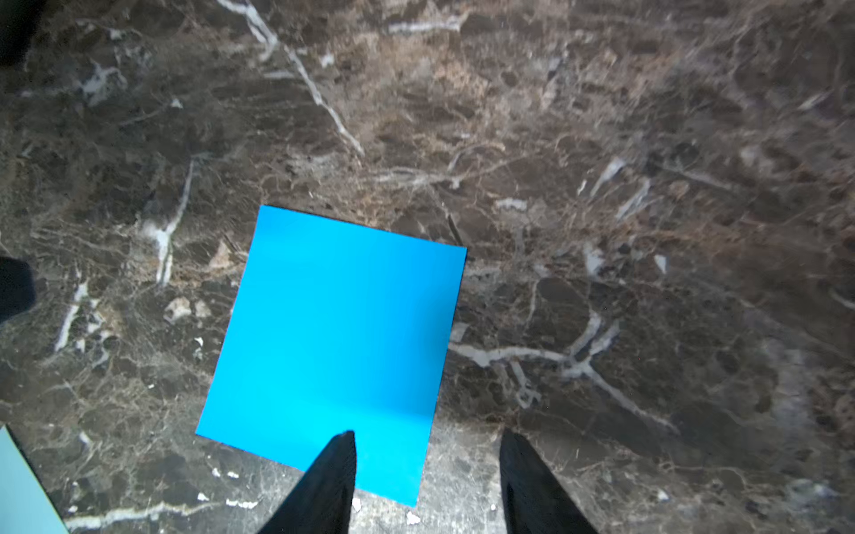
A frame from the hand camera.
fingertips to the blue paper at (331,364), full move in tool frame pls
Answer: left 5.0 cm; down 2.2 cm; forward 5.8 cm
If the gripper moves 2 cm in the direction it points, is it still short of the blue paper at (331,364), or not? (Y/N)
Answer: Y
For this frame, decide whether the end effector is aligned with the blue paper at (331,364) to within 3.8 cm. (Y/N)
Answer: N
